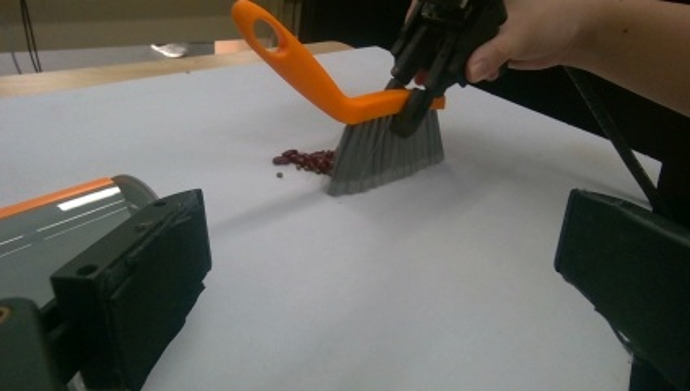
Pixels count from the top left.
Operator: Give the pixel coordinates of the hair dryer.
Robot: No hair dryer in this image.
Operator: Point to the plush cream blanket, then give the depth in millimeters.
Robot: Not found.
